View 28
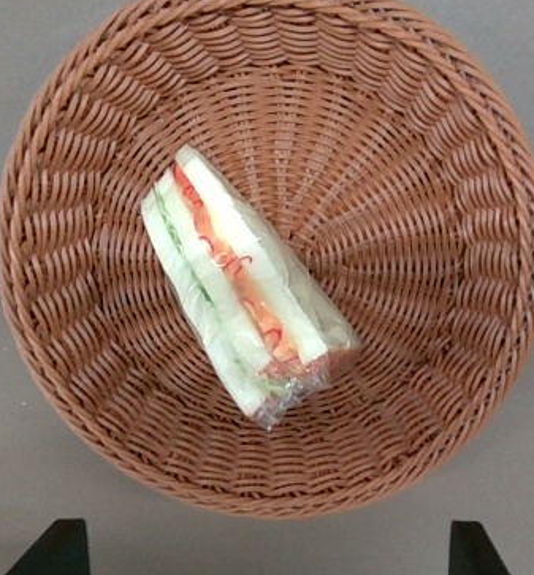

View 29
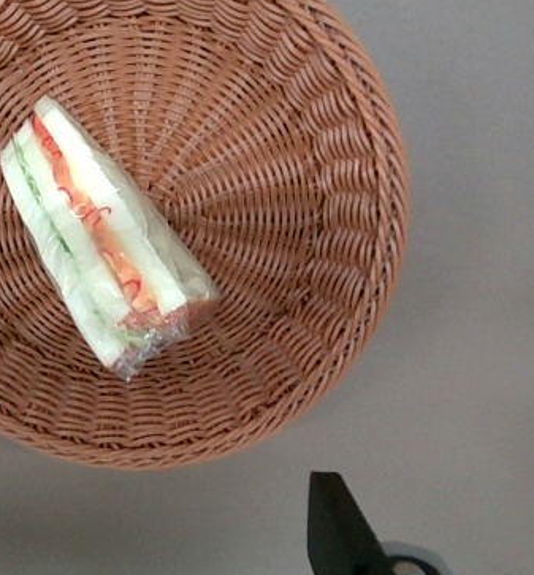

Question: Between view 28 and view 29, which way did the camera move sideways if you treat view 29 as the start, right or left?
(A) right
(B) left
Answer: B

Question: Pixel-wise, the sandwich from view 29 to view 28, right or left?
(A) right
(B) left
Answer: A

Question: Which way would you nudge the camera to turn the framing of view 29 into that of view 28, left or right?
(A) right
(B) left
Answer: B

